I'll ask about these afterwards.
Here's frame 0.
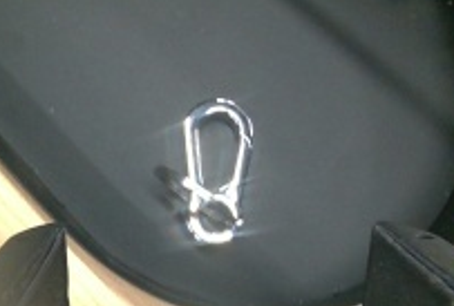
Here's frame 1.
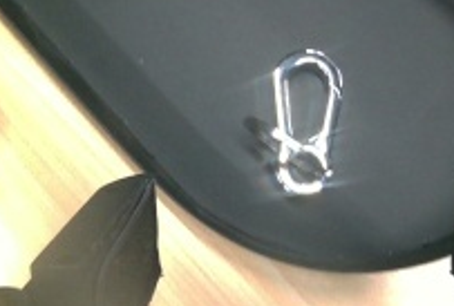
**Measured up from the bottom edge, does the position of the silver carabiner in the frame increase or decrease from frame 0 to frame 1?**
increase

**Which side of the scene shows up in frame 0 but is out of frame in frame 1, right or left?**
right

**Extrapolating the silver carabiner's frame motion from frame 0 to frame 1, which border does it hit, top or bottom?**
top

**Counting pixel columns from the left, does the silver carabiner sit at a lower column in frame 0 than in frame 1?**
yes

